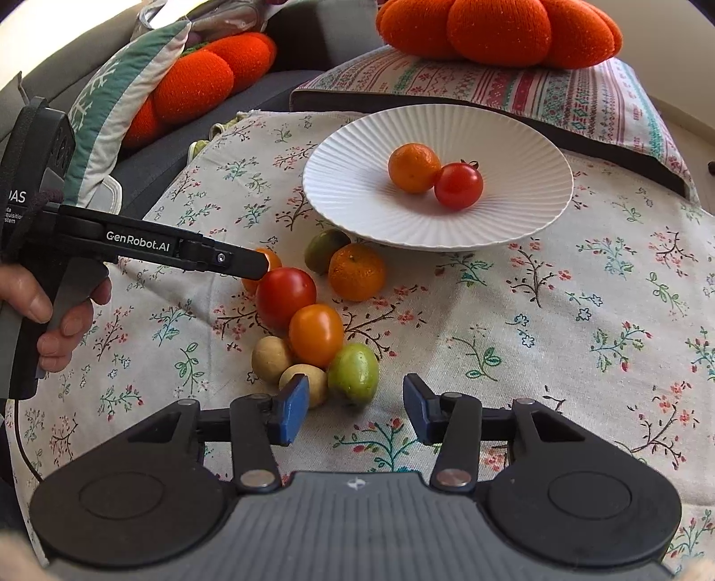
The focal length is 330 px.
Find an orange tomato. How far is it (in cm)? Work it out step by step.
Location: (316, 334)
Endpoints: (306, 363), (325, 305)
Apparent size = √((325 - 306)² + (363 - 305)²) = 61 px
True size ≈ 3.5 cm
Distance from the camera = focal length · true size / apparent size = 330 · 3.5 / 61 = 18.9 cm
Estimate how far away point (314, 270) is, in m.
0.234
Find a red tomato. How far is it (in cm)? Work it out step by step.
Location: (286, 289)
Endpoints: (259, 315), (306, 273)
Apparent size = √((306 - 259)² + (315 - 273)²) = 63 px
True size ≈ 4.0 cm
Distance from the camera = focal length · true size / apparent size = 330 · 4.0 / 63 = 21.0 cm
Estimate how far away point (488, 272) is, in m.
0.211
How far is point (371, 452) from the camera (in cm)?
15.7
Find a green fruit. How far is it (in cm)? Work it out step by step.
Location: (353, 372)
Endpoints: (342, 397), (369, 348)
Apparent size = √((369 - 342)² + (397 - 348)²) = 56 px
True size ≈ 2.9 cm
Distance from the camera = focal length · true size / apparent size = 330 · 2.9 / 56 = 17.1 cm
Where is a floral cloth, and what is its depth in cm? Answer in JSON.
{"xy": [592, 317], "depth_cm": 17.4}
